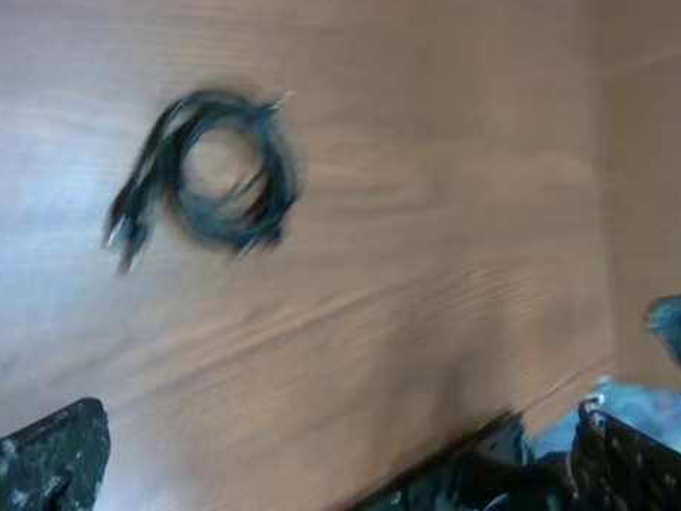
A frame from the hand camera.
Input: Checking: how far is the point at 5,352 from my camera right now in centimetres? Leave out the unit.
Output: 29.2
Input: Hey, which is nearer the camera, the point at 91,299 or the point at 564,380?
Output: point at 91,299
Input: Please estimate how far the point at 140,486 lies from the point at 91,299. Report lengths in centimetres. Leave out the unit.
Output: 13.8
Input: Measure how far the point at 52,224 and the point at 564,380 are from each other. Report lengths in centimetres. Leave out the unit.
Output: 75.2
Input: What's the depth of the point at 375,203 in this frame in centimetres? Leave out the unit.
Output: 50.5
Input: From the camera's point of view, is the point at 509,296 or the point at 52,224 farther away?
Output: point at 509,296
